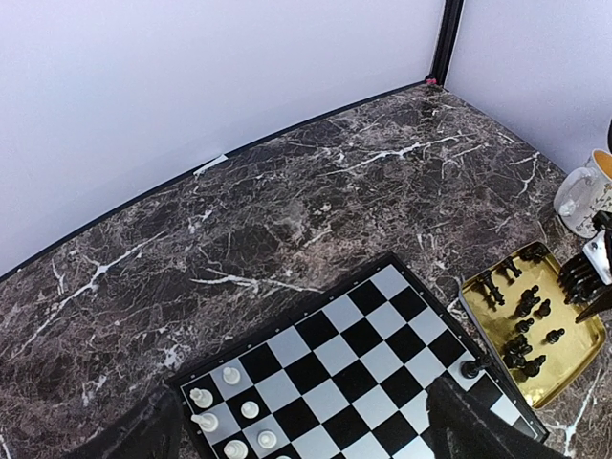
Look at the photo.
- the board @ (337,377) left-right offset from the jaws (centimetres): 3 to the right
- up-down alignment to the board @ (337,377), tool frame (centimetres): 15 down
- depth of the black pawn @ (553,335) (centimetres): 29
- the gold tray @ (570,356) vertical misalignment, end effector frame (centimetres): 16 down
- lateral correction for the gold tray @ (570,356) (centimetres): 32 to the right
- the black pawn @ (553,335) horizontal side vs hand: right
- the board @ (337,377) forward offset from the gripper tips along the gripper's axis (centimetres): 14
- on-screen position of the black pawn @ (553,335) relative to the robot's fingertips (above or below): above
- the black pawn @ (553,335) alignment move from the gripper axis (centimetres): 30 to the right and 14 down
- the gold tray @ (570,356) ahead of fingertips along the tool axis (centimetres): 13
